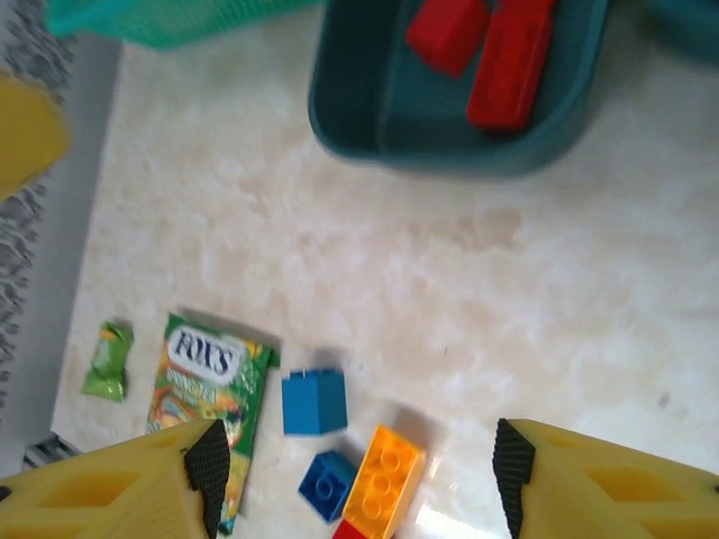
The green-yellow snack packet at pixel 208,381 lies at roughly 35.4 cm from the camera.
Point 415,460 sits 25.4 cm from the camera.
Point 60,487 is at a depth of 6.4 cm.
